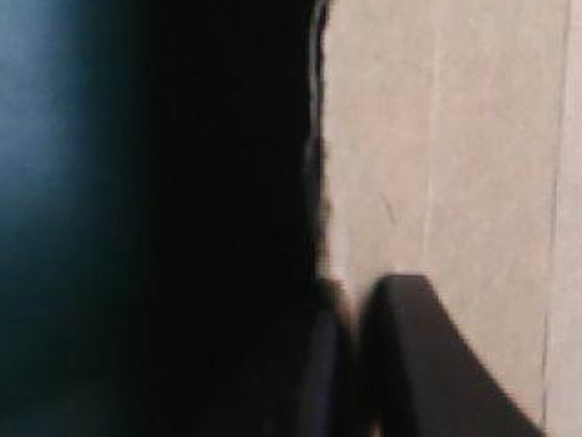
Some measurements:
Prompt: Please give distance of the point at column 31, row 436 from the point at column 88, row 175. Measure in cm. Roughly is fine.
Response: roughly 3 cm

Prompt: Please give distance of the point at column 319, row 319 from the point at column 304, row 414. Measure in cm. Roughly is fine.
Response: roughly 2 cm

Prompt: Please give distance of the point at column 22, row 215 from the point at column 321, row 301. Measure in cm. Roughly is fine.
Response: roughly 4 cm

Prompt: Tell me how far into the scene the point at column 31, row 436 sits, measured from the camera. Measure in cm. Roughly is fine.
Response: Close to 13 cm.

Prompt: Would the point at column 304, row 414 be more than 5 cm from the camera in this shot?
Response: Yes.

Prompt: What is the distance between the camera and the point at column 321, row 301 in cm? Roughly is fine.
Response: 11 cm from the camera.

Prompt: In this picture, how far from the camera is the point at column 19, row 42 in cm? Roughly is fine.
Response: That's 11 cm.

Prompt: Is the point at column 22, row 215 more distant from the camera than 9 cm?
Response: Yes.

